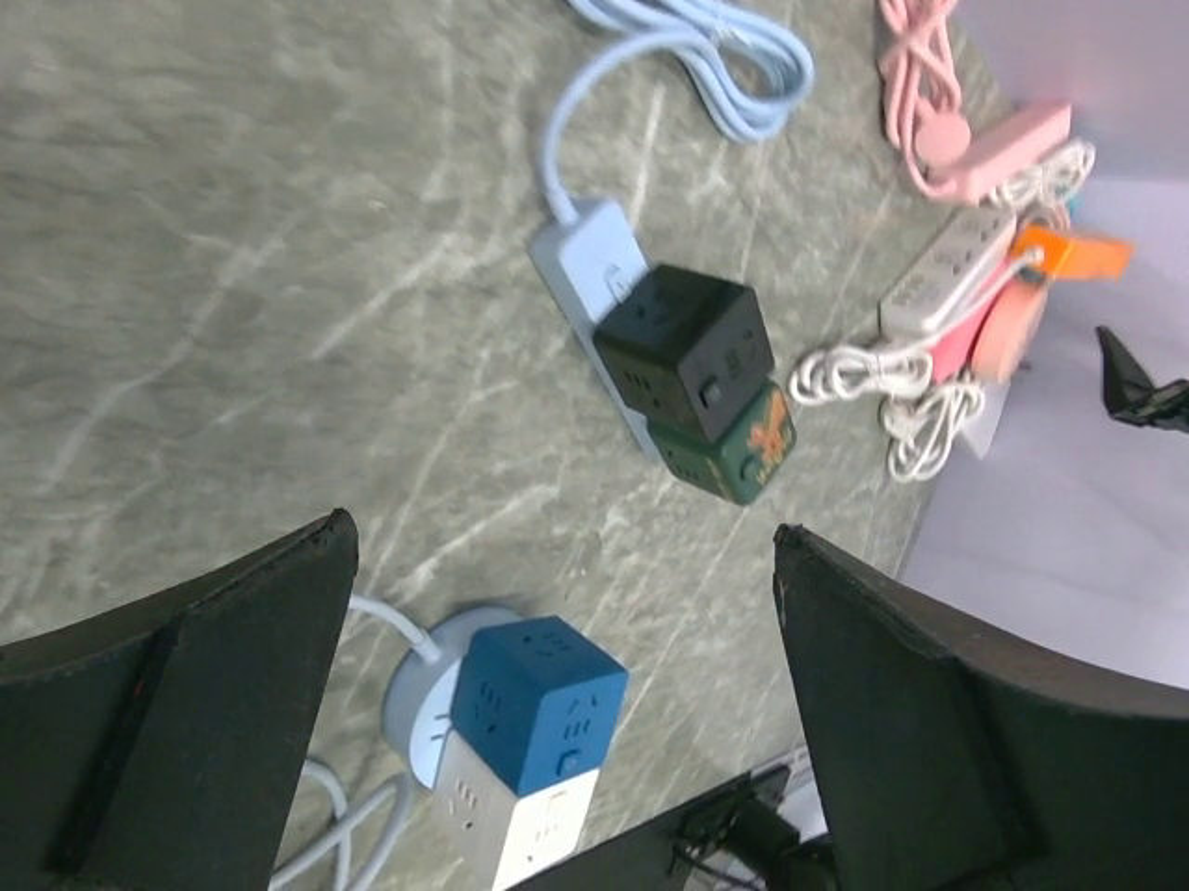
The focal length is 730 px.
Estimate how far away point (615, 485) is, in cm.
45.8
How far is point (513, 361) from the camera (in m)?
0.37
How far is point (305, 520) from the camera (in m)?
0.32
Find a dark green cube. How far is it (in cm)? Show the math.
Location: (732, 464)
Opposite edges: (673, 472), (794, 429)
Size in the image = sqrt((794 - 673)^2 + (472 - 429)^2) = 128 px
Physical size ≈ 7.2 cm
Depth = focal length * physical size / size in the image = 730 * 7.2 / 128 = 41.1 cm
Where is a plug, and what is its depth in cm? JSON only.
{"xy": [509, 836], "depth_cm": 34.6}
